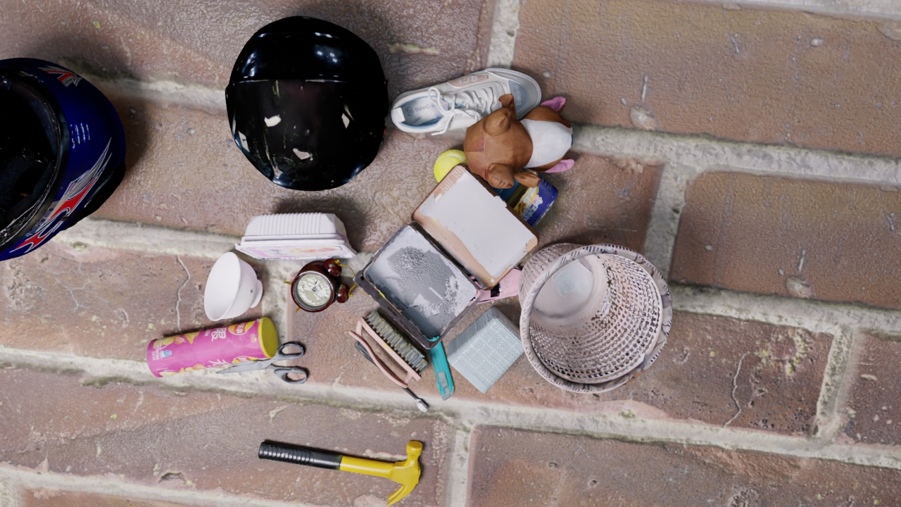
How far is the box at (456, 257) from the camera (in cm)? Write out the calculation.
Edge pixels: (387, 313), (501, 199)
Real size across the view ≈ 25.7 cm
Apparent size = √((501 - 387)² + (313 - 199)²) = 161 px
Focal length ≈ 650 px
Depth = focal length × real size / apparent size = 650 × 25.7 / 161 = 103.8 cm
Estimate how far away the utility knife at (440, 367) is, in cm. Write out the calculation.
Edge pixels: (435, 345), (449, 397)
Real size across the view ≈ 9.6 cm
Apparent size = √((449 - 435)² + (397 - 345)²) = 54 px
Depth = focal length × real size / apparent size = 650 × 9.6 / 54 = 115.6 cm
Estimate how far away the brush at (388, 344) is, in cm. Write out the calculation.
Edge pixels: (357, 321), (420, 379)
Real size across the view ≈ 14.8 cm
Apparent size = √((420 - 357)² + (379 - 321)²) = 86 px
Depth = focal length × real size / apparent size = 650 × 14.8 / 86 = 111.9 cm
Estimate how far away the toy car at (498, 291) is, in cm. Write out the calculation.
Edge pixels: (475, 304), (521, 273)
Real size across the view ≈ 9.4 cm
Apparent size = √((521 - 475)² + (304 - 273)²) = 55 px
Depth = focal length × real size / apparent size = 650 × 9.4 / 55 = 111.1 cm
